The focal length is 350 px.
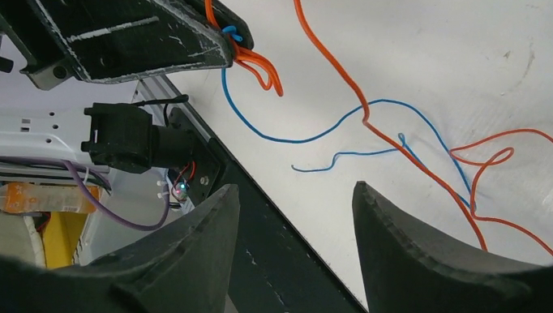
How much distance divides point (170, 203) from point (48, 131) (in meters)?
0.202

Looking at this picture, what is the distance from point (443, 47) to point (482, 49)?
0.102ft

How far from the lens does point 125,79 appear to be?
0.172 meters

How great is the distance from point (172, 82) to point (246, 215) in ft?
1.108

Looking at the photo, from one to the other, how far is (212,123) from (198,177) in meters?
0.082

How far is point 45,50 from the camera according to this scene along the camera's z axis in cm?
17.3

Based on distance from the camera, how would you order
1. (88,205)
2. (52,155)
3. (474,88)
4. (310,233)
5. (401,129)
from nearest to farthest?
1. (474,88)
2. (401,129)
3. (310,233)
4. (52,155)
5. (88,205)

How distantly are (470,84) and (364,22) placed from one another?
13.0 cm

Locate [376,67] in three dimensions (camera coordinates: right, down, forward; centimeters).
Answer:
(9.5, -8.4, 32.4)

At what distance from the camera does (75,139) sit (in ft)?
1.464

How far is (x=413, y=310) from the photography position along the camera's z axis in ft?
0.230

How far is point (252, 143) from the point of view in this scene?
0.450 m

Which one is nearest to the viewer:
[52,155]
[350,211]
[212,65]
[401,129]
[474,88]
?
[212,65]

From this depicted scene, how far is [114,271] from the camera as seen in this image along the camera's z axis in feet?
0.204

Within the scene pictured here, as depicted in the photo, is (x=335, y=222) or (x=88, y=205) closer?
(x=335, y=222)

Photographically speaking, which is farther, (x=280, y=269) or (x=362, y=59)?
(x=280, y=269)

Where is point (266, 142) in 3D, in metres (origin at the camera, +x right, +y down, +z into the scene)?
(-0.012, -0.018, 0.431)

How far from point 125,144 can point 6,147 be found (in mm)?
126

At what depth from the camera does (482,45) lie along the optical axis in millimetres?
254

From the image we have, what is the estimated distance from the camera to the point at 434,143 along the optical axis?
0.896ft

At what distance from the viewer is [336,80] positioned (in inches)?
14.10

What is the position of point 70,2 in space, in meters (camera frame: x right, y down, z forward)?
(-0.092, -0.069, 0.160)

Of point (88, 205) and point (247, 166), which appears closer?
point (247, 166)
